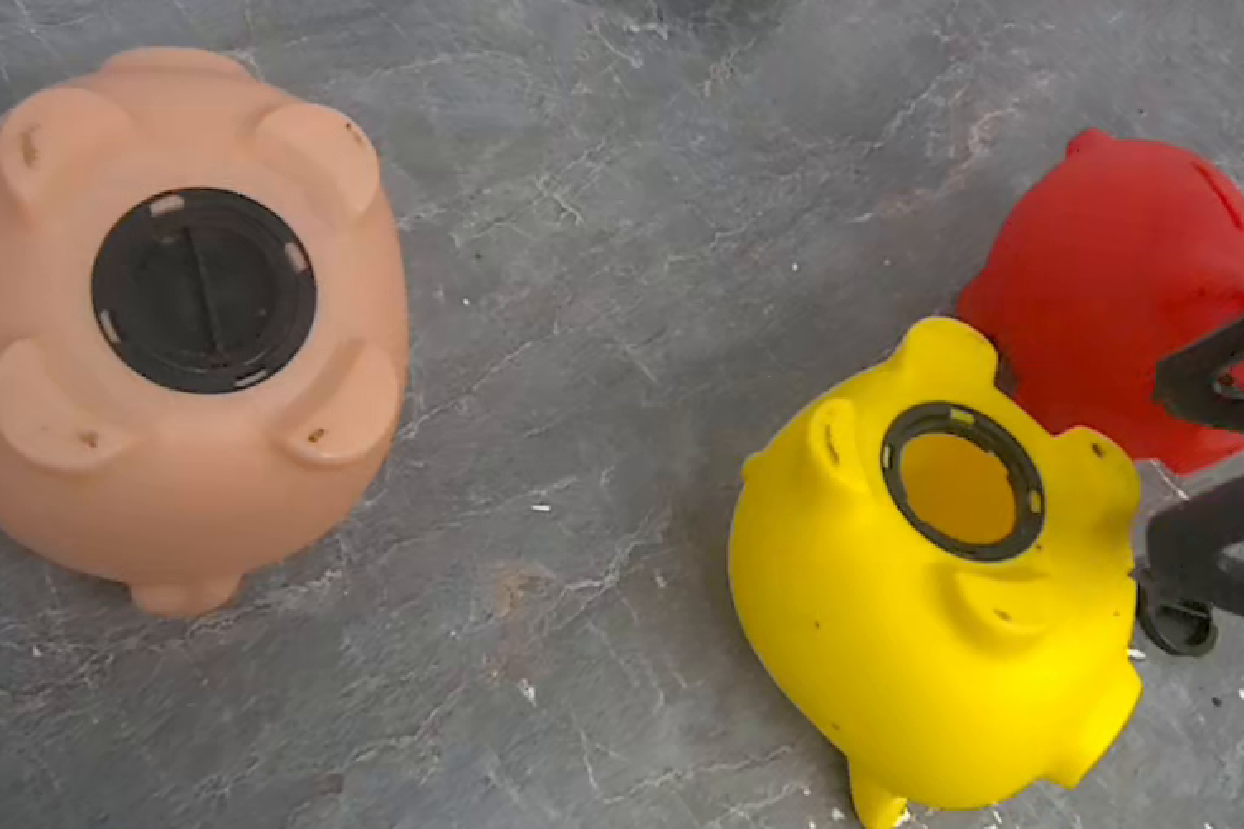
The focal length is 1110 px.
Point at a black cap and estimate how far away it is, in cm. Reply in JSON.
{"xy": [202, 290], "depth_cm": 23.7}
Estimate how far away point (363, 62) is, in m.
0.408
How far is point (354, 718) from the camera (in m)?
0.294
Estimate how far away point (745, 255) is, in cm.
43.5
